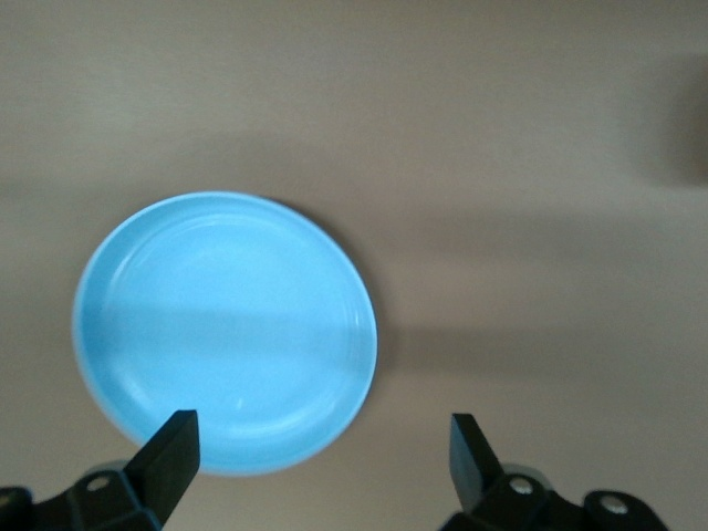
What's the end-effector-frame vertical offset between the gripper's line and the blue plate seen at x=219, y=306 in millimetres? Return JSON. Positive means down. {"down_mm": -17}
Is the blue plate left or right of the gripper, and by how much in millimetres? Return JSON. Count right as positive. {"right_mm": -82}
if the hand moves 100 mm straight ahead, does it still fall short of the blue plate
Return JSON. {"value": true}
